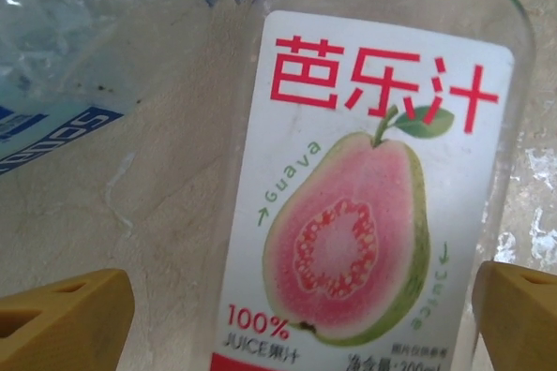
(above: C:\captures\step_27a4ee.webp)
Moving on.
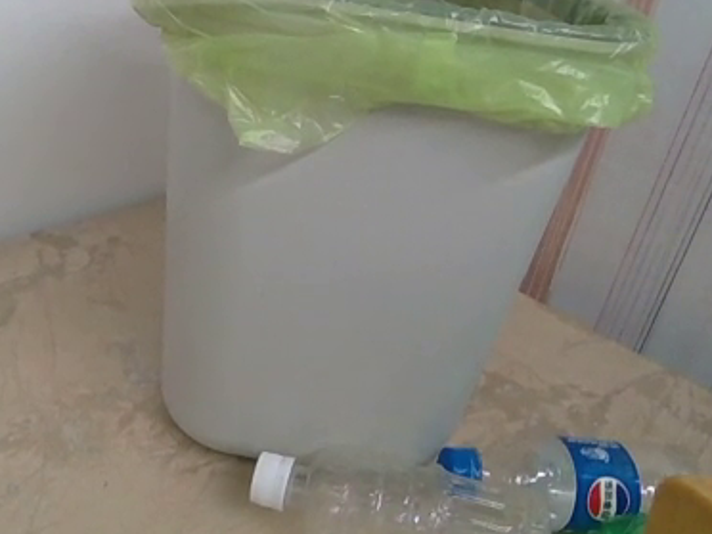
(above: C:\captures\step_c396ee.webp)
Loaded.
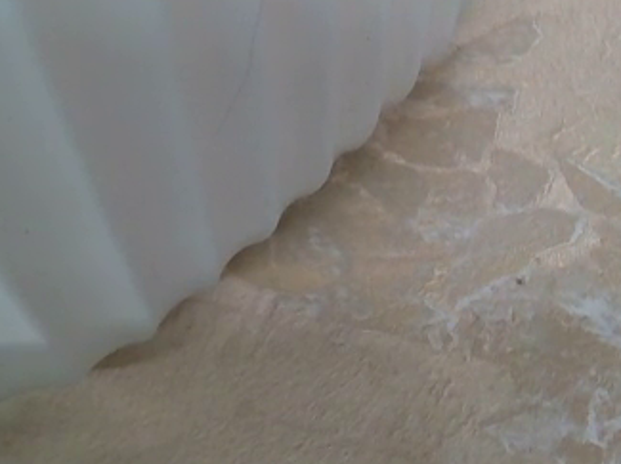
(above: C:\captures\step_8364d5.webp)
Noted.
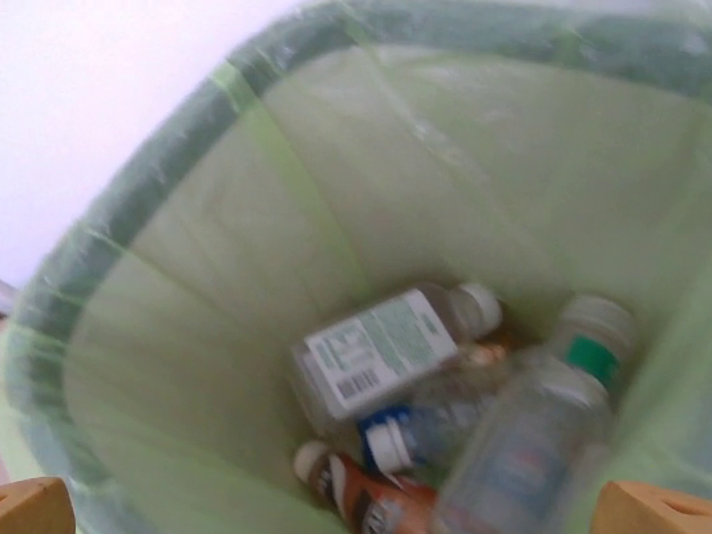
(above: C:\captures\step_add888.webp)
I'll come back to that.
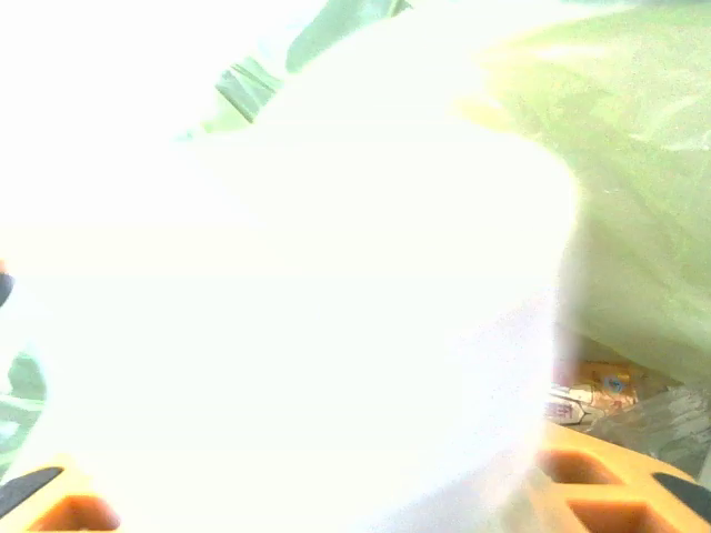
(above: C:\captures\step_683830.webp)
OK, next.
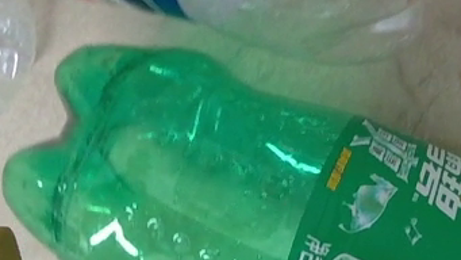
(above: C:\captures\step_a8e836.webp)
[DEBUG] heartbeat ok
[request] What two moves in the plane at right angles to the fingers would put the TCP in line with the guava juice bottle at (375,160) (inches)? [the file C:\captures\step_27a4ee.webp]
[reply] Getting the TCP in line with the guava juice bottle at (375,160) takes 0.6 inches right and 1.5 inches up.
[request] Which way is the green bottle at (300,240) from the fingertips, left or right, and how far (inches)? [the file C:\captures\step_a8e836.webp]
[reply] The side offset from the fingertips to the green bottle at (300,240) works out to 0.1 inches right.
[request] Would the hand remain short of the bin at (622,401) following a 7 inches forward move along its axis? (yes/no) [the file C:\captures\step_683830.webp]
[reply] no
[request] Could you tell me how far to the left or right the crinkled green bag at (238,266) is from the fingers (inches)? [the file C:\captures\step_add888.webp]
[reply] The horizontal offset in the image from the tool tip to the crinkled green bag at (238,266) is 2.2 inches left.
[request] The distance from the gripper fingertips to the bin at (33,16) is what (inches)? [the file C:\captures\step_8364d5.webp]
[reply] The Euclidean distance from the gripper fingertips to the bin at (33,16) is 2.3 inches.
